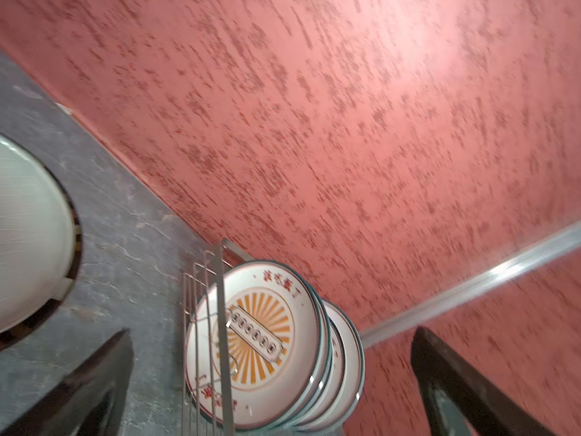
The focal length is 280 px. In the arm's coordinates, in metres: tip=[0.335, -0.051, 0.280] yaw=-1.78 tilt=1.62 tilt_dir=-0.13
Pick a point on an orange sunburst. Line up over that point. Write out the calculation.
Orange sunburst: at (255, 338)
Going straight down, the gripper lands: below the picture
Gap right in the picture ≈ 0.197 m
Gap up in the picture ≈ 0.222 m
Picture right, in the arm's axes = (cos(yaw), sin(yaw)) = (cos(-1.78), sin(-1.78)) = (-0.208, -0.978)
Picture up, in the arm's axes = (-sin(yaw), cos(yaw)) = (0.978, -0.208)
Move = gap right × picture right + gap up × picture up = 0.197 × (-0.208, -0.978) + 0.222 × (0.978, -0.208) = (0.176, -0.239) m
Target = tip + move = (0.335, -0.051) + (0.176, -0.239) = (0.511, -0.290) m
Length of the move = √(0.176² + (-0.239)²) = 0.297 m
Lined up before moving (within 0.02 m)? 0.297 ≥ 0.02, so no
